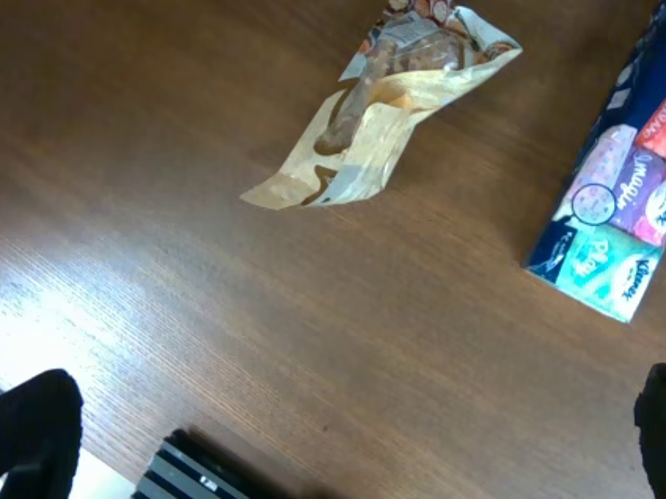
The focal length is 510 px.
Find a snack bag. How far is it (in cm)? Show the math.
Position in the image: (435, 50)
Opposite edges: (325, 204), (464, 6)
Apparent span = √((464 - 325)² + (204 - 6)²) = 242 px
True span ≈ 16.6 cm
Depth = focal length × true span / apparent span = 510 × 16.6 / 242 = 35.0 cm
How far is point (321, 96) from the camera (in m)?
0.413
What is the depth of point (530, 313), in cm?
38.5
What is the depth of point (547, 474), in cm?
37.8
